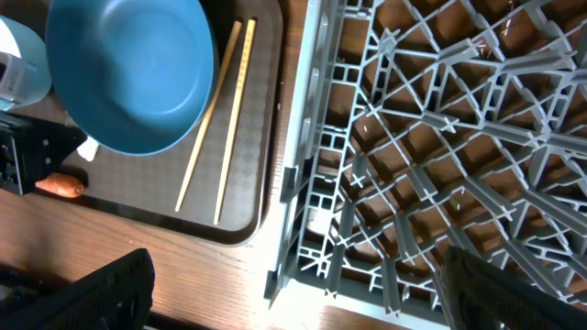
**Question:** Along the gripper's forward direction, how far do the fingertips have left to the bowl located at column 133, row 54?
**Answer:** 29.8 cm

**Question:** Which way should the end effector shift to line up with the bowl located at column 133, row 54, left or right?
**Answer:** Left

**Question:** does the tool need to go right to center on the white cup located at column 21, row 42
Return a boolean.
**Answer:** False

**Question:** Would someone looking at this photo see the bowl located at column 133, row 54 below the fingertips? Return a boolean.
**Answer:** False

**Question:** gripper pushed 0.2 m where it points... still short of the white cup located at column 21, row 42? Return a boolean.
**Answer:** True

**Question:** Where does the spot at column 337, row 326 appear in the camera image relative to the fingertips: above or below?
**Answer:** Below

